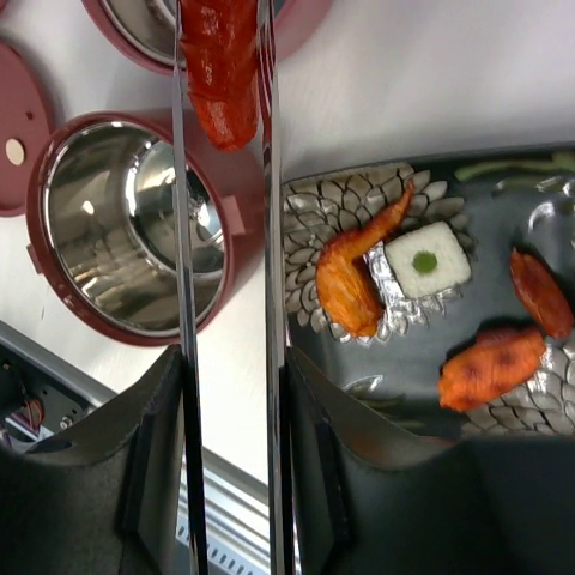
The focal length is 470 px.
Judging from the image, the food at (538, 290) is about 58 millimetres long.
